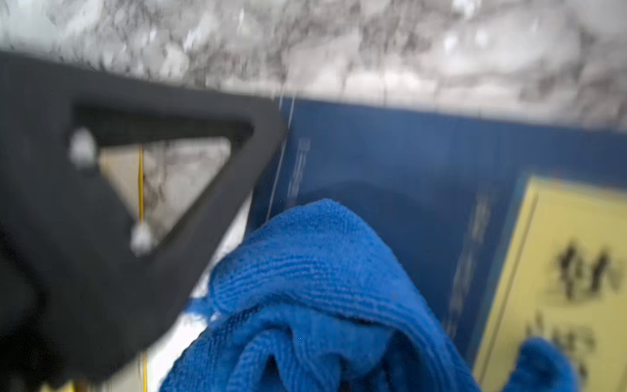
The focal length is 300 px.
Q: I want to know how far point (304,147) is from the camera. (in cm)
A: 11.2
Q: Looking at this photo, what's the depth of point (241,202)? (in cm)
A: 8.7
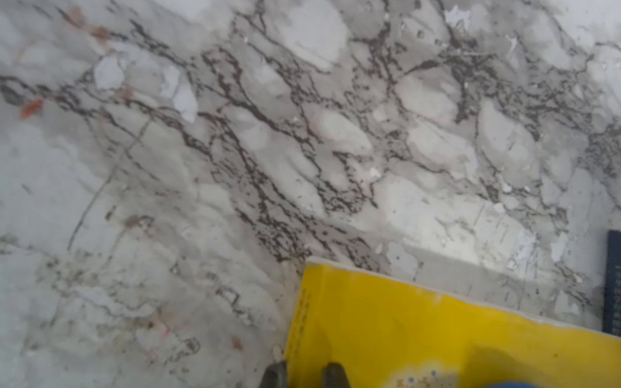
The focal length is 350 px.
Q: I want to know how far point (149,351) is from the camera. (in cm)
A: 9.2
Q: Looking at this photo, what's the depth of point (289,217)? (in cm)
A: 10.6
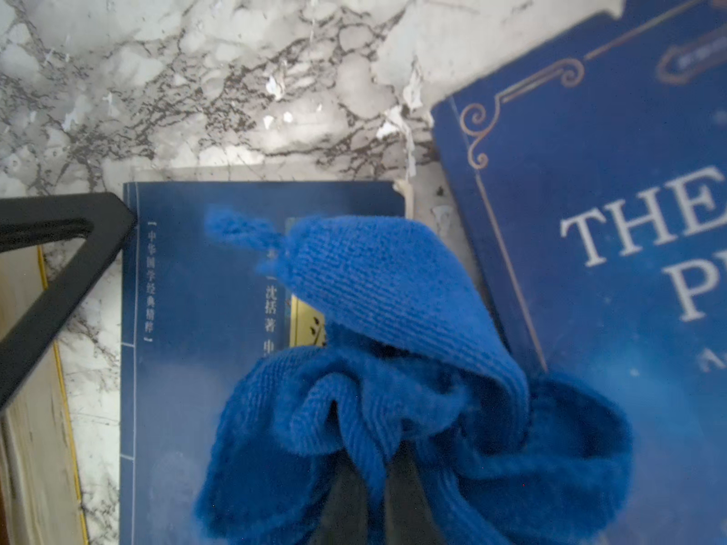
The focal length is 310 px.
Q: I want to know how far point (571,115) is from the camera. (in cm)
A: 8.1
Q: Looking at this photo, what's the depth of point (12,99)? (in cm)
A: 16.5
